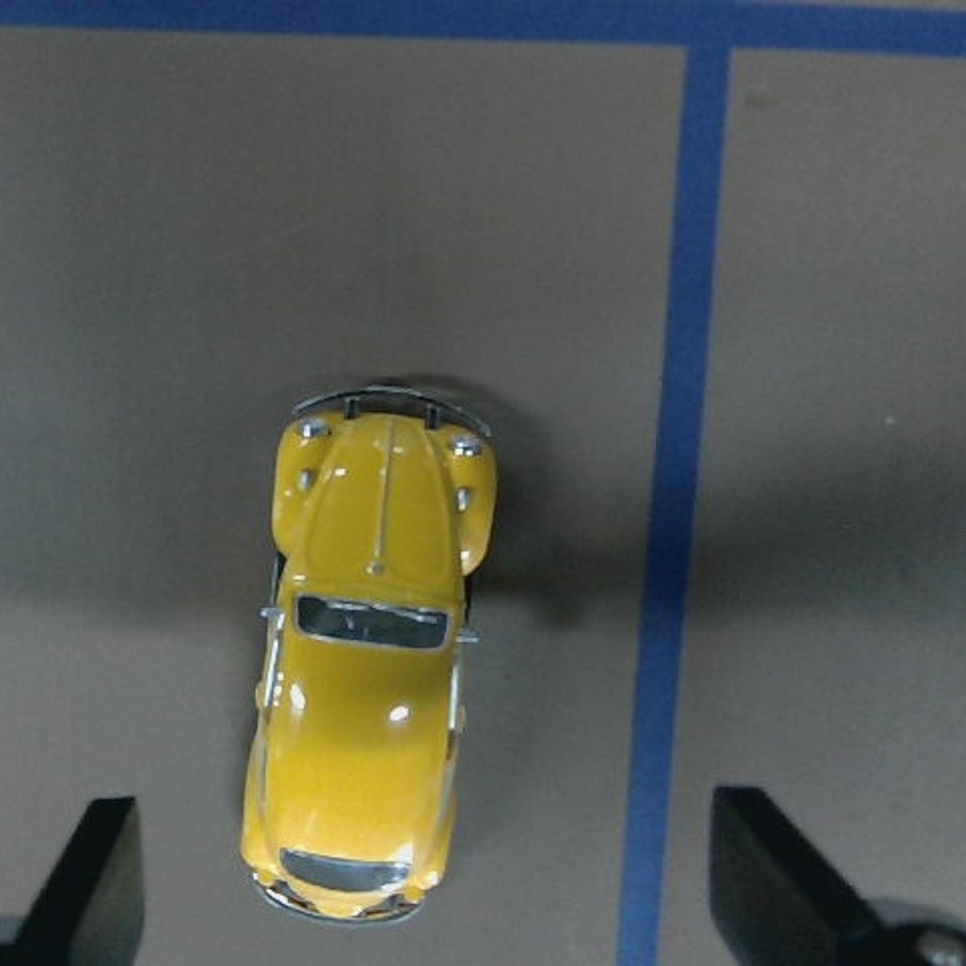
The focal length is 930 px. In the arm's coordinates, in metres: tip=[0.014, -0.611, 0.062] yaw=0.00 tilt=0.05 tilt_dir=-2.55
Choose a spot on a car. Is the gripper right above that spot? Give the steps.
Car: at (387, 467)
Where the gripper would land: (413, 755)
Error right in the image ≈ -0.005 m
Error up in the image ≈ 0.057 m
Image right, in the arm's axes = (cos(yaw), sin(yaw)) = (cos(0.00), sin(0.00)) = (1.000, 0.000)
Image up, in the arm's axes = (-sin(yaw), cos(yaw)) = (0.000, 1.000)
Move = error right * image right + error up * image up = -0.005 * (1.000, 0.000) + 0.057 * (0.000, 1.000) = (-0.005, 0.057) m
New position = tip + move = (0.014, -0.611) + (-0.005, 0.057) = (0.009, -0.554) m
Length of the move = sqrt((-0.005)^2 + 0.057^2) = 0.057 m
Lined up (within 0.02 m)? 0.057 >= 0.02, so no
